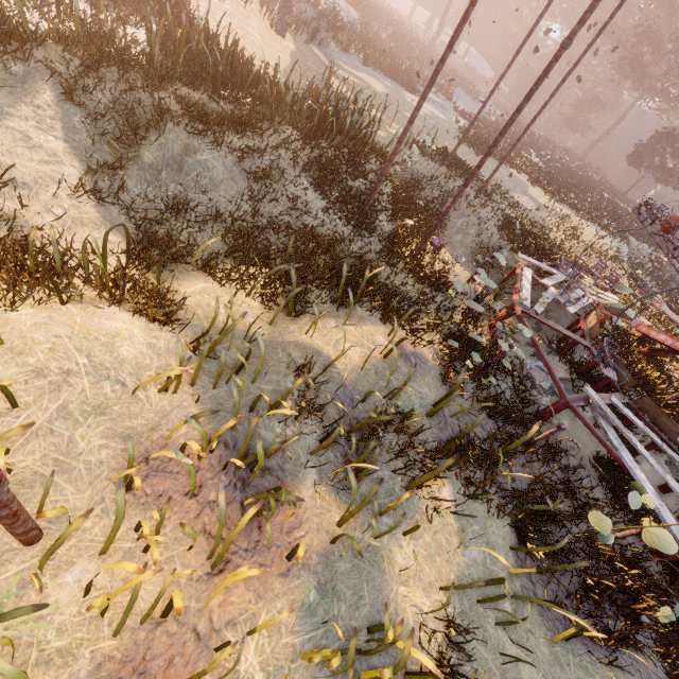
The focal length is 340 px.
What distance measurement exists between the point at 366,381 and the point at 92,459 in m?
4.37

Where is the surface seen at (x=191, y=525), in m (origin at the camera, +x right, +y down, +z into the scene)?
(-1.72, 2.17, 3.96)

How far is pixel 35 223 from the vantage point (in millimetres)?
5746

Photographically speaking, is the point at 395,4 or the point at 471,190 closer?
the point at 471,190

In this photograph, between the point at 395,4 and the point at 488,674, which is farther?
the point at 395,4

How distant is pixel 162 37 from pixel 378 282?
34.2ft

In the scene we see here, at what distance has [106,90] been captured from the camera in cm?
716

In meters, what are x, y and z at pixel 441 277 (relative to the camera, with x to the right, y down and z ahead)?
(3.23, -1.96, 10.72)

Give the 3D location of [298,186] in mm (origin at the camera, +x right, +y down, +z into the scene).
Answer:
(-1090, -4092, 9062)

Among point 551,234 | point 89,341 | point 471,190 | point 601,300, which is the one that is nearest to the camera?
point 89,341

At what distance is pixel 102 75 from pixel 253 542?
9498 millimetres

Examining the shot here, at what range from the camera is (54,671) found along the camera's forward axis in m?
2.69

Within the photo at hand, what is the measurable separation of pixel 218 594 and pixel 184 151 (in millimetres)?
8243

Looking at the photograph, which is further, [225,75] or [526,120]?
[526,120]

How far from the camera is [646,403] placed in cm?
844

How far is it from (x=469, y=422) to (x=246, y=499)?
190 inches

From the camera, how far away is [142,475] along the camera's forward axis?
159 inches

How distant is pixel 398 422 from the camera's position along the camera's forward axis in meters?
6.05

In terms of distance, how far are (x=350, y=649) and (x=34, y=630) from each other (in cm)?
269

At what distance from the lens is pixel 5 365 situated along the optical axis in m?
3.79

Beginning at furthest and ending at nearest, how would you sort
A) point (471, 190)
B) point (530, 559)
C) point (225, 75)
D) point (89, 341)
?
point (471, 190) > point (225, 75) > point (530, 559) > point (89, 341)

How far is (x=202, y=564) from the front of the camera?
3.78 metres

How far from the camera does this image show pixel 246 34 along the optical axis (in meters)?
14.6
